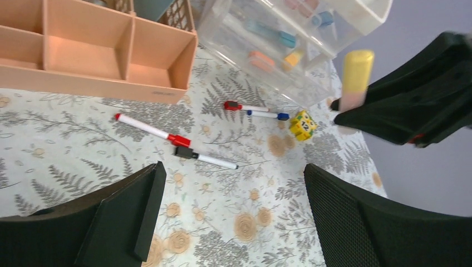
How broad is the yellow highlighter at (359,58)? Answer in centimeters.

2.4cm

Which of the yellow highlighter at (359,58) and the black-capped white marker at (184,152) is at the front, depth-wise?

The yellow highlighter

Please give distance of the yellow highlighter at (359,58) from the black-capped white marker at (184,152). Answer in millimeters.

240mm

